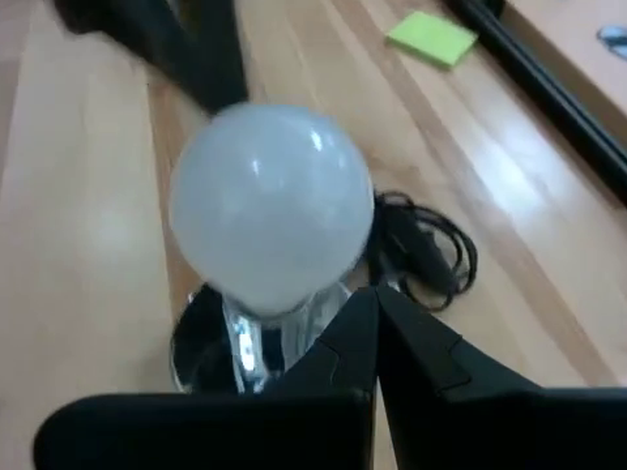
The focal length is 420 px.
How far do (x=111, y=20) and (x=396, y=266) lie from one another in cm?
18.6

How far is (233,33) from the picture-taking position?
5.99 inches

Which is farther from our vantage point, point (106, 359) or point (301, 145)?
point (106, 359)

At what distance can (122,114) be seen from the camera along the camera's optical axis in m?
0.33

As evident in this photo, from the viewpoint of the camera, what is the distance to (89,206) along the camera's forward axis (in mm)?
277

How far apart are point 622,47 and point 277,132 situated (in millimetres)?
519

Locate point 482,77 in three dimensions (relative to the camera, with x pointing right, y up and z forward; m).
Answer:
(0.164, 0.153, 0.402)

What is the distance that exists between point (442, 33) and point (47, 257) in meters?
0.41

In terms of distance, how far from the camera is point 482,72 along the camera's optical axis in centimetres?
40.7

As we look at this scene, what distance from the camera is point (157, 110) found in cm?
33.5

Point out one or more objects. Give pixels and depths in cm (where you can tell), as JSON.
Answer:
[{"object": "black cord", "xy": [419, 248]}, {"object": "bulb", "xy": [272, 210], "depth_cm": 11.4}]

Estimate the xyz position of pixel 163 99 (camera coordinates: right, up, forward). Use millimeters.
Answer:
(-115, 105, 342)

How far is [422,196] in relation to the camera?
303mm

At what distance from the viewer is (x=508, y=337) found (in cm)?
24.3

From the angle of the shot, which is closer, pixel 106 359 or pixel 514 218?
pixel 106 359

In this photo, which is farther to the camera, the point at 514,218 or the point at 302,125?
the point at 514,218

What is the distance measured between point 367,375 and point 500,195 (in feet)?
0.93

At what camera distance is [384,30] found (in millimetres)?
438
